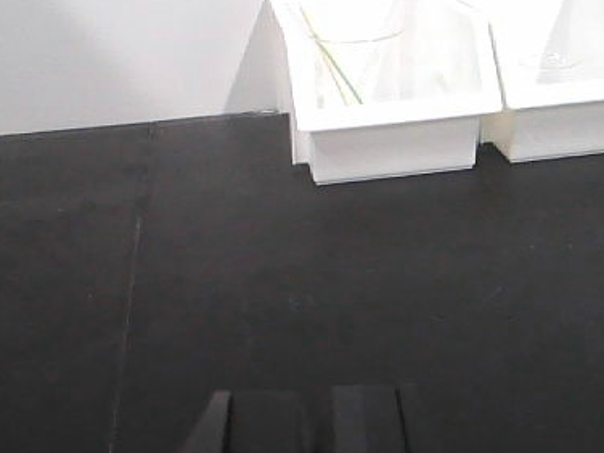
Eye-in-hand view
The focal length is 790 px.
**Question:** Depth check: which is nearer the camera, the point at <163, 48> or the point at <280, 301>?
**Answer:** point at <280, 301>

**Question:** Depth check: which is nearer the camera, the point at <518, 55> or the point at <294, 352>?
**Answer:** point at <294, 352>

**Question:** Tell me how far into the scene the point at <493, 79> sits, measured from the camera. Give it in m.
**Answer:** 0.602

